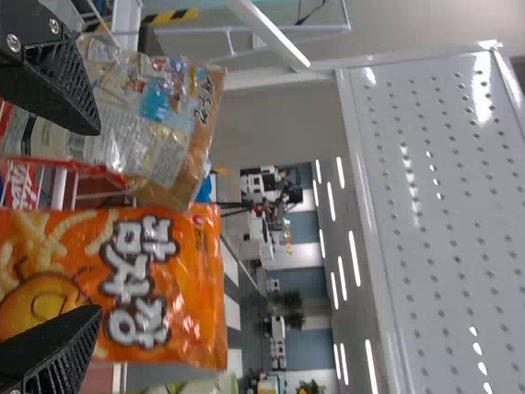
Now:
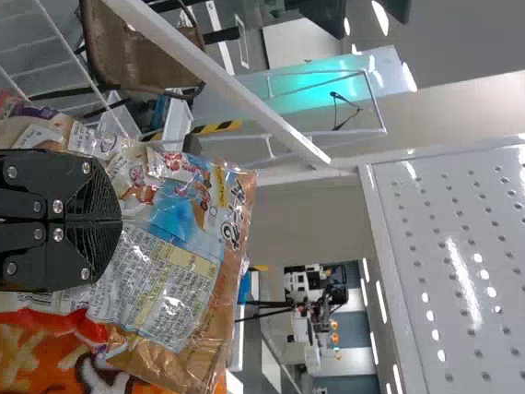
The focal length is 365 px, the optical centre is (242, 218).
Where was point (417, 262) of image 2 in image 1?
[382, 159]
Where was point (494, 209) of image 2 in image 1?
[449, 113]
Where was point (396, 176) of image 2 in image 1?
[369, 81]
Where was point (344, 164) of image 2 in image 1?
[320, 68]
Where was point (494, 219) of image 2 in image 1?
[448, 121]
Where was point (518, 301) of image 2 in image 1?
[456, 189]
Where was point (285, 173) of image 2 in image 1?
[267, 76]
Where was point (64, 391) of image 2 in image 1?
[94, 271]
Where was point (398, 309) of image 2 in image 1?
[364, 197]
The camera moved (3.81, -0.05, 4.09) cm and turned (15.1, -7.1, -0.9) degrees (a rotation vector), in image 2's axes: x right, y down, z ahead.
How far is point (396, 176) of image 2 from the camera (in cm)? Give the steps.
In image 1: (369, 81)
Lens distortion: small
Corrected for the turn = (369, 81) rotated by (-15.1, 7.1, 0.9) degrees = (414, 181)
Shift in x = 414 - 396 = 18 px
Pixels from centre = 414 - 242 = 172 px
Depth = (focal length * move right - pixels from centre * move ahead) / shift = (365 * 3.81 - 172 * 4.09) / 18 = (1390.65 - 703.48) / 18 = 687.17 / 18 = 38.2 cm
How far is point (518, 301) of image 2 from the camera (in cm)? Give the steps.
In image 1: (456, 189)
Lens distortion: small
Corrected for the turn = (456, 189) rotated by (-15.1, 7.1, 0.9) degrees = (526, 292)
Shift in y = 292 - 301 = -9 px, too small to triangulate
Estimated depth: about 28.7 cm
